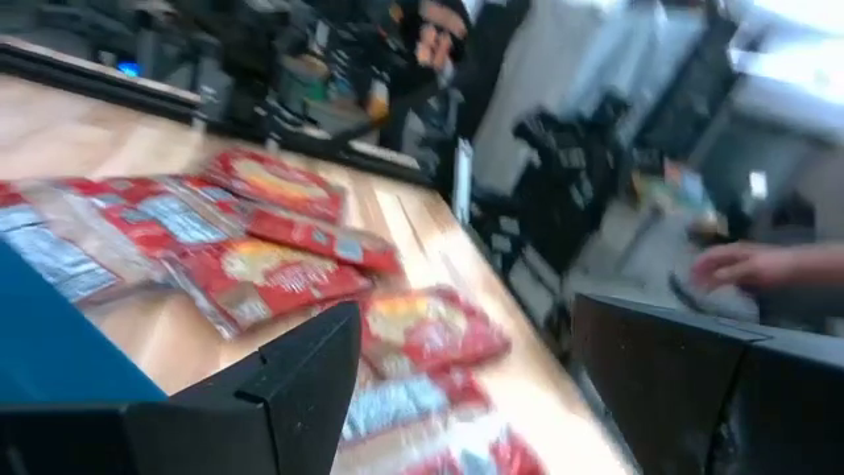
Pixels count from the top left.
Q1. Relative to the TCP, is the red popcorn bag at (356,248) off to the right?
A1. no

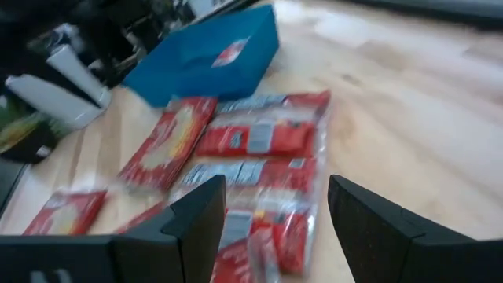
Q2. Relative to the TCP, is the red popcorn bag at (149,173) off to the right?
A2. no

